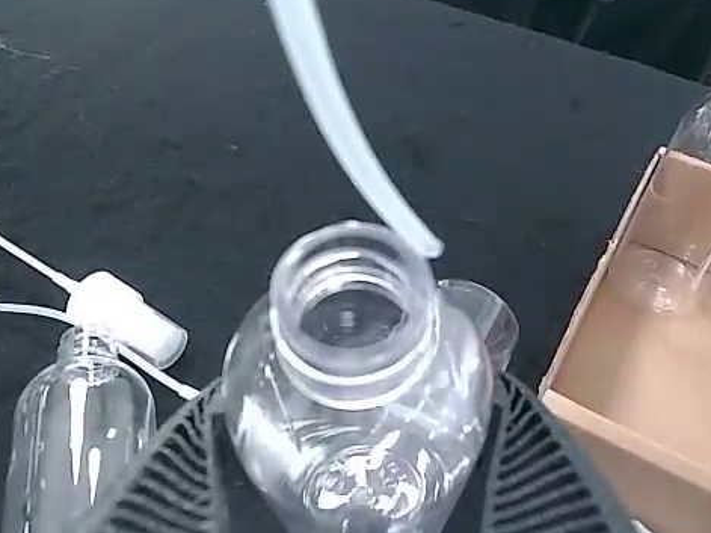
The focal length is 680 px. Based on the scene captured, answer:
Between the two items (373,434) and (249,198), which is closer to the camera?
(373,434)

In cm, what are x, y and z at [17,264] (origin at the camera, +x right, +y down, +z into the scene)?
(-13.6, -0.1, 28.5)

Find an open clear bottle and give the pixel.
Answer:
(353, 400)

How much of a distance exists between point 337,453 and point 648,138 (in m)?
0.300

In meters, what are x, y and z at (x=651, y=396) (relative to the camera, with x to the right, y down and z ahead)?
(0.111, 0.049, 0.253)

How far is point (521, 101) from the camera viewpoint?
0.365 meters

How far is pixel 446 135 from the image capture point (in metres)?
0.346

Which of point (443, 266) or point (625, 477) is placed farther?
point (443, 266)

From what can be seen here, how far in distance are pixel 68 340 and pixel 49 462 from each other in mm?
46

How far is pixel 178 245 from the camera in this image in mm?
294

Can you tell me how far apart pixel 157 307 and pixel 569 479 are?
0.207m

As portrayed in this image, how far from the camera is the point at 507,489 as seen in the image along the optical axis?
0.101 metres

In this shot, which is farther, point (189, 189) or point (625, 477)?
point (189, 189)

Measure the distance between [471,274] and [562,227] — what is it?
53 millimetres

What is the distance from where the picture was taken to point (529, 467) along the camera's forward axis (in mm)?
104

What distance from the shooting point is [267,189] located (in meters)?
0.317

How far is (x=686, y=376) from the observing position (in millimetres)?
259

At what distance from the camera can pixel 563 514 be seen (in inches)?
3.71
